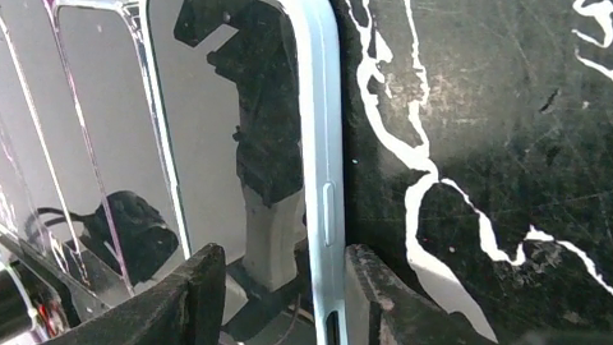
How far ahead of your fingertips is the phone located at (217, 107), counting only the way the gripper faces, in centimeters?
3.5 cm
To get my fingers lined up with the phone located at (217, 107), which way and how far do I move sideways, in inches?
0.7 in to the left
